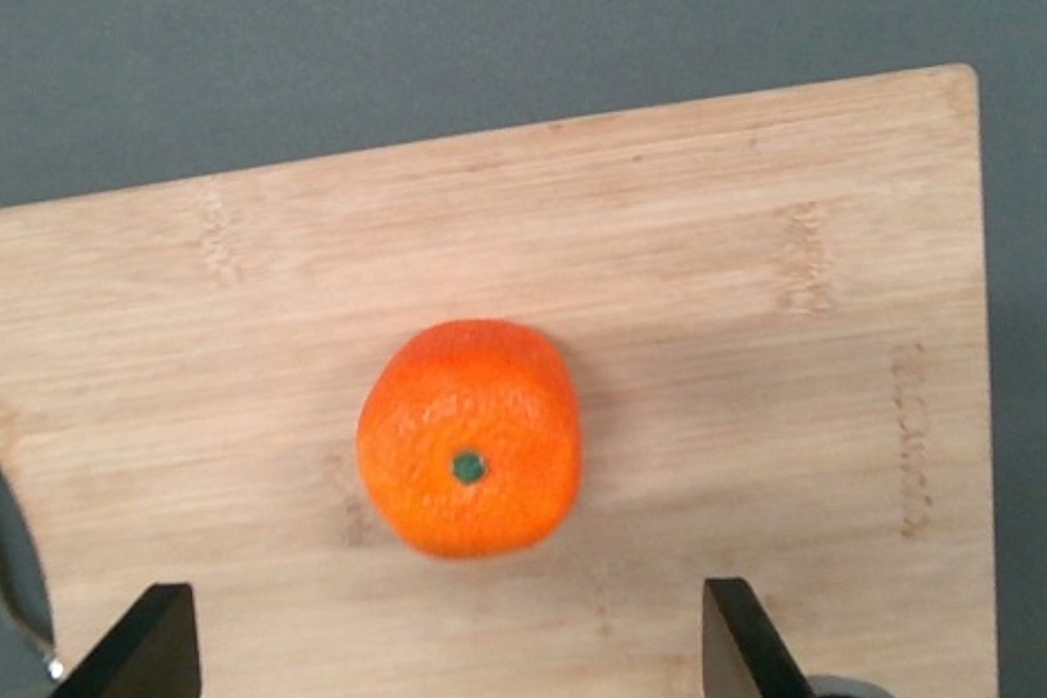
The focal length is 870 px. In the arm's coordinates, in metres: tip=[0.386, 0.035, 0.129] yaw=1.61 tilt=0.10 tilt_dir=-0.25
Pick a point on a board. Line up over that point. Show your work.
Board: pixel (748, 267)
Going straight down, the gripper lands at: (476, 496)
Error right in the image ≈ 0.084 m
Error up in the image ≈ 0.054 m
Image right, in the arm's axes = (cos(yaw), sin(yaw)) = (cos(1.61), sin(1.61)) = (-0.039, 0.999)
Image up, in the arm's axes = (-sin(yaw), cos(yaw)) = (-0.999, -0.039)
Move = error right · image right + error up · image up = 0.084 · (-0.039, 0.999) + 0.054 · (-0.999, -0.039) = (-0.057, 0.082) m
Goal = tip + move = (0.386, 0.035) + (-0.057, 0.082) = (0.329, 0.117) m
Distance to move = √((-0.057)² + 0.082²) = 0.100 m
Lined up to begin with (within 0.02 m)? 0.100 ≥ 0.02, so no
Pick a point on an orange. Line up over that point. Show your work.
Orange: pixel (468, 423)
Going straight down, the gripper lands at: (476, 496)
Error right in the image ≈ -0.001 m
Error up in the image ≈ 0.020 m
Image right, in the arm's axes = (cos(yaw), sin(yaw)) = (cos(1.61), sin(1.61)) = (-0.039, 0.999)
Image up, in the arm's axes = (-sin(yaw), cos(yaw)) = (-0.999, -0.039)
Move = error right · image right + error up · image up = -0.001 · (-0.039, 0.999) + 0.020 · (-0.999, -0.039) = (-0.020, -0.002) m
Goal = tip + move = (0.386, 0.035) + (-0.020, -0.002) = (0.366, 0.033) m
Distance to move = √((-0.020)² + (-0.002)²) = 0.02010 m
Lined up to begin with (within 0.02 m)? 0.02010 ≥ 0.02, so no
